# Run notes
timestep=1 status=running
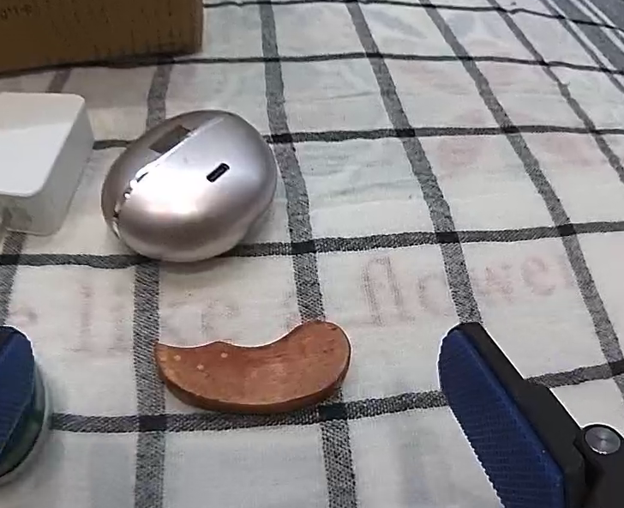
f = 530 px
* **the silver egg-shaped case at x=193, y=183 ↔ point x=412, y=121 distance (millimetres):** 113
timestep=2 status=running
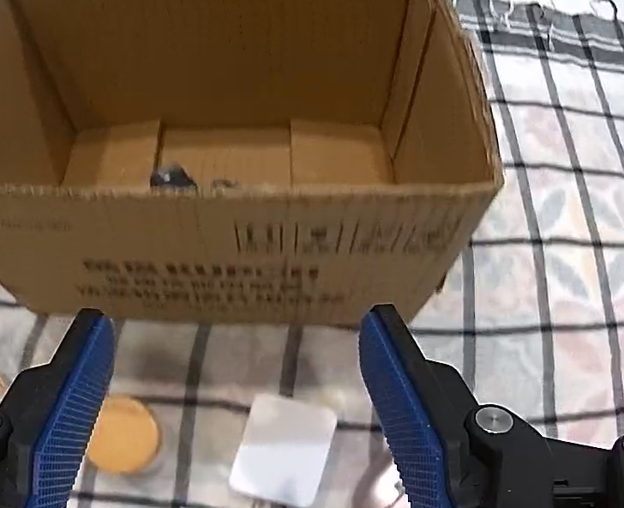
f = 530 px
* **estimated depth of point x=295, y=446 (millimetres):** 254
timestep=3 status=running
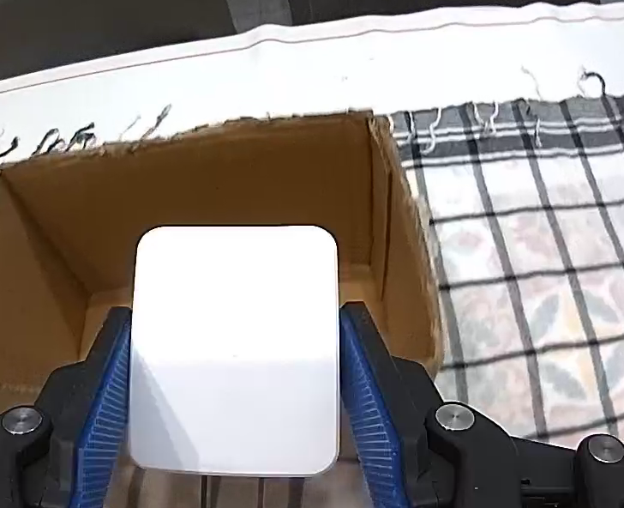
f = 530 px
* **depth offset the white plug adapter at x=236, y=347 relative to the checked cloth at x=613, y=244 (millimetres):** -275
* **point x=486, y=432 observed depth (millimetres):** 77
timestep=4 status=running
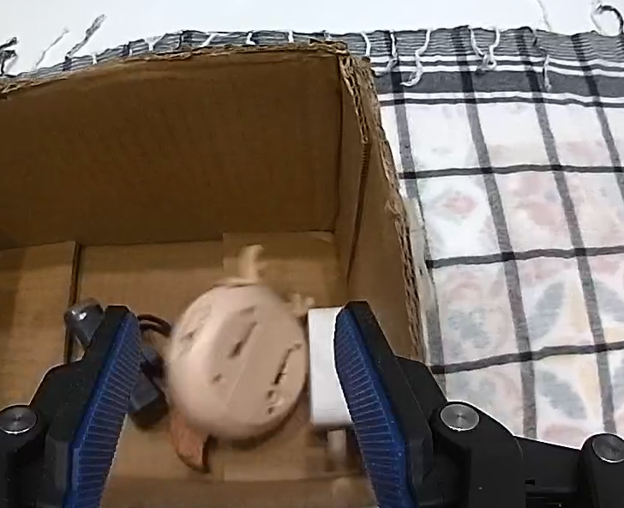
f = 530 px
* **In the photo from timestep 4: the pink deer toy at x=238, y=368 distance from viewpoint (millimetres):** 227
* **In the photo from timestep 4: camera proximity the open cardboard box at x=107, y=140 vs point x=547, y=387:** open cardboard box at x=107, y=140
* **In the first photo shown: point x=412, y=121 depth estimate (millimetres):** 226
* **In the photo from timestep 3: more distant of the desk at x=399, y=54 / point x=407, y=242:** desk at x=399, y=54
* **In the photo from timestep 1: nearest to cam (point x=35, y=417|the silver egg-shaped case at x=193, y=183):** point x=35, y=417
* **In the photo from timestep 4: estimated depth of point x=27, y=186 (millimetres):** 234
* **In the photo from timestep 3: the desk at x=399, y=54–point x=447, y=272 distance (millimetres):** 276
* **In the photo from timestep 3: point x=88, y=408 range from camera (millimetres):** 79
